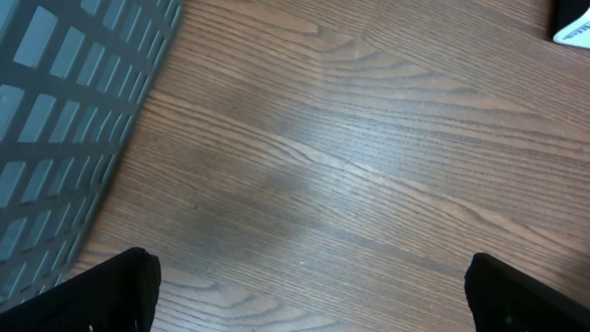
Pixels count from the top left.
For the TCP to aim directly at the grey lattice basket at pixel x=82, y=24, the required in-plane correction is twelve centimetres left and six centimetres up.
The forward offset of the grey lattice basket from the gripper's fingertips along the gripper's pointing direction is eleven centimetres.
